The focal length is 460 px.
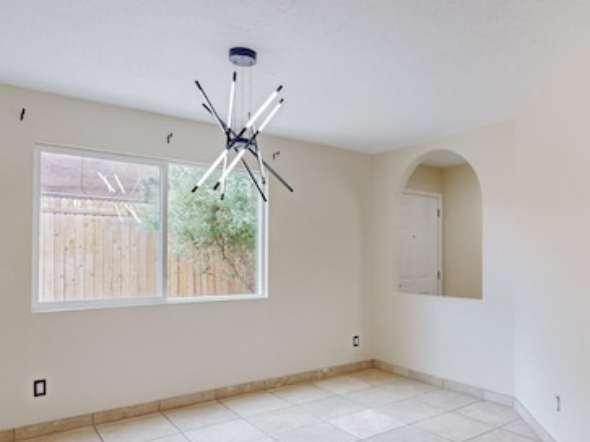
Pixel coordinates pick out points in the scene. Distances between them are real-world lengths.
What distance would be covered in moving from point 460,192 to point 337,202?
2.04 metres

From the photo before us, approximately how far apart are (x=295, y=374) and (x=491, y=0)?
3.56 metres

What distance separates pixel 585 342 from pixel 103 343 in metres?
3.26

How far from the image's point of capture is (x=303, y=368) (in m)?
4.53

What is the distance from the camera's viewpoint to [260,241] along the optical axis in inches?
175

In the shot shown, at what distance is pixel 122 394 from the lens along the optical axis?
3.55 meters

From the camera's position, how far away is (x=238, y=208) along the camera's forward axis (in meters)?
4.34

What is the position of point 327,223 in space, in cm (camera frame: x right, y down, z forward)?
(35, 4, 482)

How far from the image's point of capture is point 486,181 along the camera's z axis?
4.05m

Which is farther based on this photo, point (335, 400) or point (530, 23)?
point (335, 400)

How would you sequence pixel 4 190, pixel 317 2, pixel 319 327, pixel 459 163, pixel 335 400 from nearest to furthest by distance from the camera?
1. pixel 317 2
2. pixel 4 190
3. pixel 335 400
4. pixel 319 327
5. pixel 459 163

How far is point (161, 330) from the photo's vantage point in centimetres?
376

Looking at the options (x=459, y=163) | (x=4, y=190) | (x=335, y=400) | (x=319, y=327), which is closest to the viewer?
(x=4, y=190)

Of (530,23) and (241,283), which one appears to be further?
(241,283)

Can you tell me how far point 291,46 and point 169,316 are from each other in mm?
2351

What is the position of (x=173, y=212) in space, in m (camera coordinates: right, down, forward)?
(-1.03, -0.06, 3.98)

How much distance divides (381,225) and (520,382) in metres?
2.16

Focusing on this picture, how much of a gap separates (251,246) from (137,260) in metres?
1.08

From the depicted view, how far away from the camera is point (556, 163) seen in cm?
295

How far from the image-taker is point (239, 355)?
4.14 metres

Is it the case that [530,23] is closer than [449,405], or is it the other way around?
[530,23]

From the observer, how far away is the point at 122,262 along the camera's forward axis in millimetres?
3704

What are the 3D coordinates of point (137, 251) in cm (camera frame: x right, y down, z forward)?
(-127, 26, 378)
